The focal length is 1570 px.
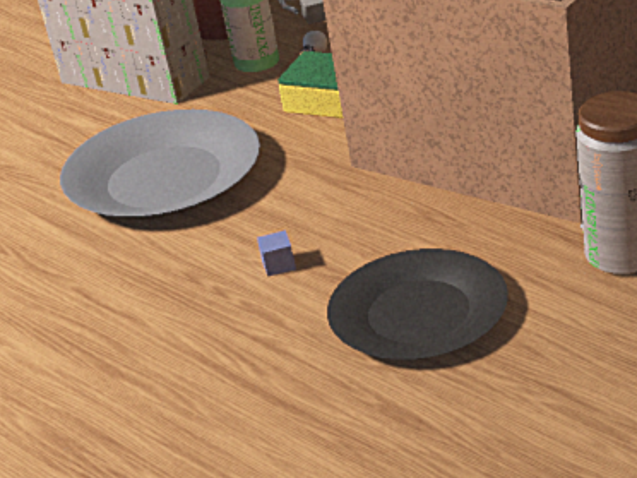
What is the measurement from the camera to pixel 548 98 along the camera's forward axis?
4.520ft

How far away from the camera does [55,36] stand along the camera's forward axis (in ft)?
5.849

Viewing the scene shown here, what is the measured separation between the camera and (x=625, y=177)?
129.7 centimetres

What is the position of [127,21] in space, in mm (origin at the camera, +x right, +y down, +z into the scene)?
(-201, -231, 1708)

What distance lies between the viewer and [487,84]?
1.412 meters

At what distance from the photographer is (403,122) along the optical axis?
4.928 feet

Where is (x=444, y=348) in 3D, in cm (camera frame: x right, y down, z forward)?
(10.4, 9.1, 129.5)

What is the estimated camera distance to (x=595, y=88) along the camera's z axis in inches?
54.91

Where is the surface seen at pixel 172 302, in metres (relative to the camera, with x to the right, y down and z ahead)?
(-0.131, 0.057, 1.434)

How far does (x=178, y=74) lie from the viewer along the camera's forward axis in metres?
1.733

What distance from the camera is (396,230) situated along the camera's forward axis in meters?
1.473

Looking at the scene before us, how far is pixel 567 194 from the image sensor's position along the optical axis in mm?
1426
